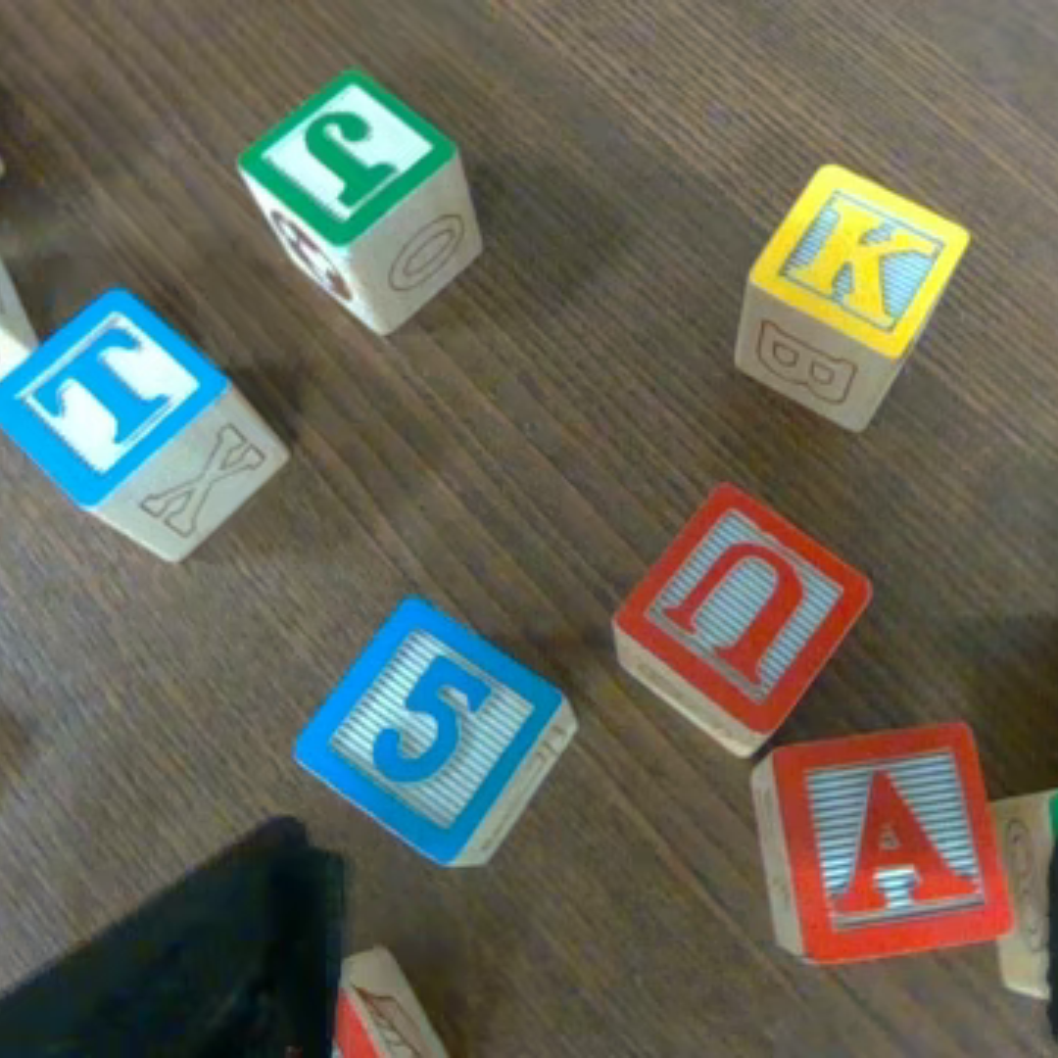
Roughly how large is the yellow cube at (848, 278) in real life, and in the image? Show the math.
Real size ≈ 4.1 cm
Edge pixels: (786, 396), (893, 193)
Apparent size = √((893 − 786)² + (396 − 193)²) = 229 px
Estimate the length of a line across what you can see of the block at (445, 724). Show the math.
Real size ≈ 3.0 cm
Edge pixels: (379, 820), (499, 649)
Apparent size = √((499 − 379)² + (820 − 649)²) = 209 px
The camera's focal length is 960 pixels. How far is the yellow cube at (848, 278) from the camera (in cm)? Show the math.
Depth = focal length × real size / apparent size = 960 × 4.1 / 229 = 17.2 cm
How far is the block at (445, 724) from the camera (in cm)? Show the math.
Depth = focal length × real size / apparent size = 960 × 3.0 / 209 = 13.8 cm
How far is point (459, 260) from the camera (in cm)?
19.7
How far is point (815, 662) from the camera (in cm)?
14.4
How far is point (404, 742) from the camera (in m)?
0.14
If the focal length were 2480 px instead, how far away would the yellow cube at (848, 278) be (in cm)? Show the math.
Depth = focal length × real size / apparent size = 2480 × 4.1 / 229 = 44.4 cm
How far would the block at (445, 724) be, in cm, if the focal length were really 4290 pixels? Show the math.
Depth = focal length × real size / apparent size = 4290 × 3.0 / 209 = 61.6 cm
